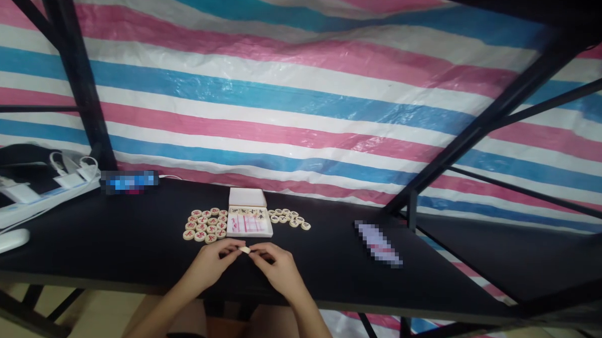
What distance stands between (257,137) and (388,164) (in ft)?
1.50

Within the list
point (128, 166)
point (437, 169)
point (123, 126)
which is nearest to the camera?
point (123, 126)

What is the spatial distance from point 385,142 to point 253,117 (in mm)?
430

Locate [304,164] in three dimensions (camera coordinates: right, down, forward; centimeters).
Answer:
(0.8, -2.3, 59.1)

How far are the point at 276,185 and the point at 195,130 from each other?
1.258 feet

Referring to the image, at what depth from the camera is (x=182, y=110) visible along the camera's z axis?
35.5 centimetres

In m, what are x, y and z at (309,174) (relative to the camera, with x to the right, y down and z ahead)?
(0.027, 0.026, 0.621)

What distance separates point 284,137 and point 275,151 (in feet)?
0.22

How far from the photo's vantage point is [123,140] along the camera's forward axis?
38.0cm

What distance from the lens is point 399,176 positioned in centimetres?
71.2

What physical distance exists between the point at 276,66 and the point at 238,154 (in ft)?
1.06

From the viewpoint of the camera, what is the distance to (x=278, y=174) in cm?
58.7

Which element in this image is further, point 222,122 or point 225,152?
point 225,152

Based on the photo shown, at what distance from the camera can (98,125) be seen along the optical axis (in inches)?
13.07

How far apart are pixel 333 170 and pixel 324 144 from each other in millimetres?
131

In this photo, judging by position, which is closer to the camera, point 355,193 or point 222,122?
point 222,122

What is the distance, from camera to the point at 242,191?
548mm

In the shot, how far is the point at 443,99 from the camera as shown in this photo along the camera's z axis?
1.845 ft

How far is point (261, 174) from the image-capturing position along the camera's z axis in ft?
1.90

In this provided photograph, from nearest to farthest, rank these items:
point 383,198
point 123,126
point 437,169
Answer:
point 123,126, point 437,169, point 383,198

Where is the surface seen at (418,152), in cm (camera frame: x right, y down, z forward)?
(36.0, -7.2, 65.0)

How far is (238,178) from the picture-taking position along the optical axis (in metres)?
0.58
